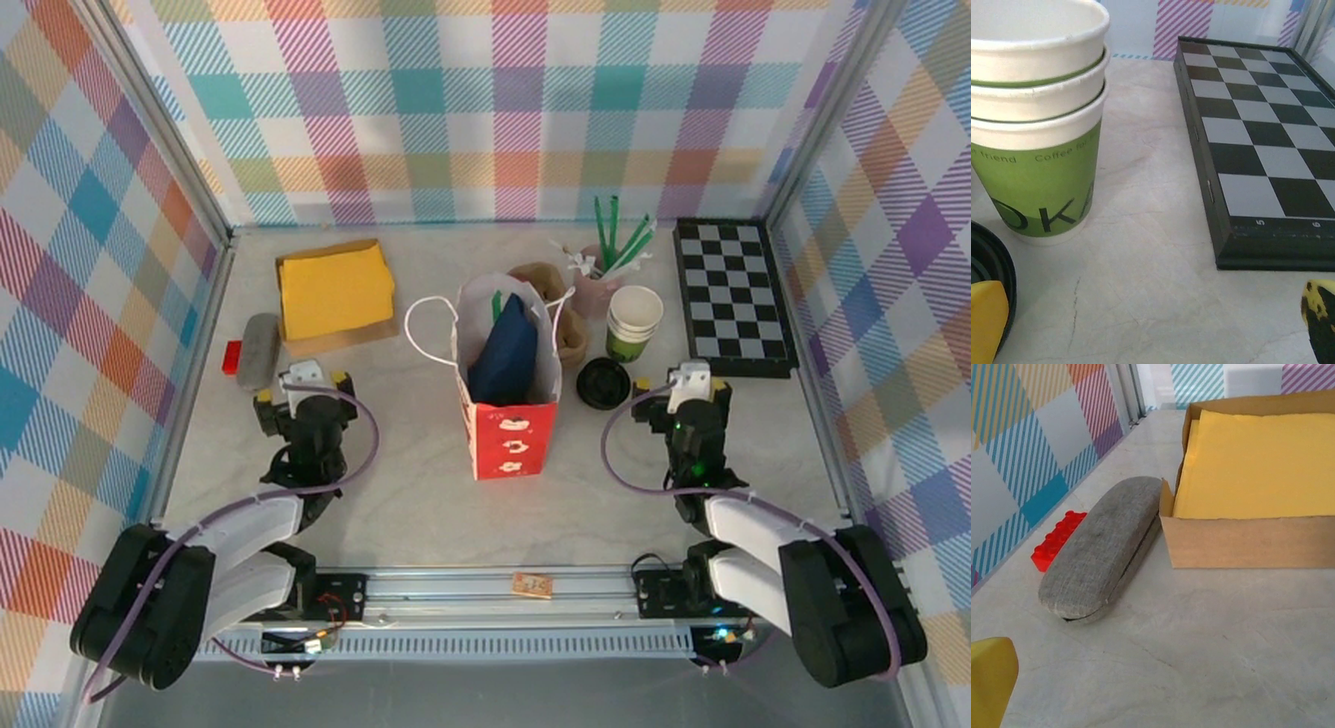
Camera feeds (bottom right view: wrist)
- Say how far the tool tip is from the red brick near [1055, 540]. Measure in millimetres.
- Distance is 223 mm.
